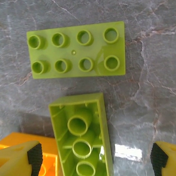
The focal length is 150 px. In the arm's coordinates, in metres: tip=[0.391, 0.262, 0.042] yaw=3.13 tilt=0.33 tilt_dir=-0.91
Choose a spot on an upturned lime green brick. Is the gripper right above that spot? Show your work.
Upturned lime green brick: at (81, 143)
Going straight down, the gripper lands at: (97, 145)
Gap right in the picture ~ -0.011 m
Gap up in the picture ~ -0.001 m
Picture right, in the arm's axes = (cos(yaw), sin(yaw)) = (cos(3.13), sin(3.13)) = (-1.000, 0.012)
Picture up, in the arm's axes = (-sin(yaw), cos(yaw)) = (-0.012, -1.000)
Move = gap right * picture right + gap up * picture up = -0.011 * (-1.000, 0.012) + (-0.001) * (-0.012, -1.000) = (0.011, 0.001) m
Goal = tip + move = (0.391, 0.262) + (0.011, 0.001) = (0.402, 0.263) m
Length of the move = sqrt(0.011**2 + 0.001**2) = 0.011 m
Lined up (within 0.02 m)? 0.011 < 0.02, so yes
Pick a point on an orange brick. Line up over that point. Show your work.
Orange brick: at (48, 144)
Going straight down, the gripper lands at: (97, 145)
Gap right in the picture ~ -0.036 m
Gap up in the picture ~ -0.006 m
Picture right, in the arm's axes = (cos(yaw), sin(yaw)) = (cos(3.13), sin(3.13)) = (-1.000, 0.012)
Picture up, in the arm's axes = (-sin(yaw), cos(yaw)) = (-0.012, -1.000)
Move = gap right * picture right + gap up * picture up = -0.036 * (-1.000, 0.012) + (-0.006) * (-0.012, -1.000) = (0.036, 0.006) m
Goal = tip + move = (0.391, 0.262) + (0.036, 0.006) = (0.427, 0.268) m
Length of the move = sqrt(0.036**2 + 0.006**2) = 0.036 m
Lined up to begin with (within 0.02 m)? 0.036 >= 0.02, so no
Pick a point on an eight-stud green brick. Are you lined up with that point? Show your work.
Eight-stud green brick: at (76, 49)
Going straight down, the gripper lands at: (97, 145)
Gap right in the picture ~ -0.015 m
Gap up in the picture ~ 0.060 m
Picture right, in the arm's axes = (cos(yaw), sin(yaw)) = (cos(3.13), sin(3.13)) = (-1.000, 0.012)
Picture up, in the arm's axes = (-sin(yaw), cos(yaw)) = (-0.012, -1.000)
Move = gap right * picture right + gap up * picture up = -0.015 * (-1.000, 0.012) + 0.060 * (-0.012, -1.000) = (0.014, -0.060) m
Goal = tip + move = (0.391, 0.262) + (0.014, -0.060) = (0.405, 0.202) m
Length of the move = sqrt(0.014**2 + (-0.060)**2) = 0.062 m
Lined up (within 0.02 m)? 0.062 >= 0.02, so no
